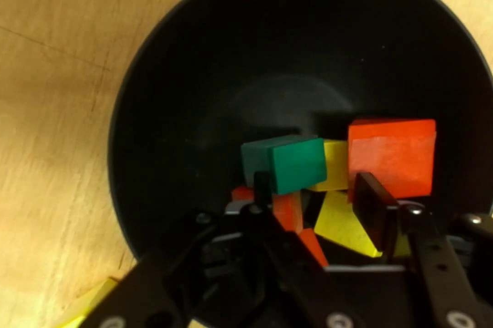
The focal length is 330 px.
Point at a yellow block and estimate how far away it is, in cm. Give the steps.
Pixel: (335, 146)
Opposite edges: (328, 139), (328, 190)
Apparent span = 190 − 139 = 51 px
Real span ≈ 2.8 cm
Depth = focal length × real span ÷ apparent span = 330 × 2.8 ÷ 51 = 18.1 cm
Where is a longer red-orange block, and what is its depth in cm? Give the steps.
Pixel: (391, 144)
Opposite edges: (348, 160), (433, 160)
Apparent span = 433 − 348 = 85 px
Real span ≈ 4.3 cm
Depth = focal length × real span ÷ apparent span = 330 × 4.3 ÷ 85 = 16.7 cm
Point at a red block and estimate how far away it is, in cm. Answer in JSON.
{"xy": [286, 202], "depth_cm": 17.2}
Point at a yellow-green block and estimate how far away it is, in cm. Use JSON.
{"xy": [77, 305], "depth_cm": 19.1}
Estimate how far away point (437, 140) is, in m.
0.18
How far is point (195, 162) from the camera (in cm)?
18.9
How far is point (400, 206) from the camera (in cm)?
13.0
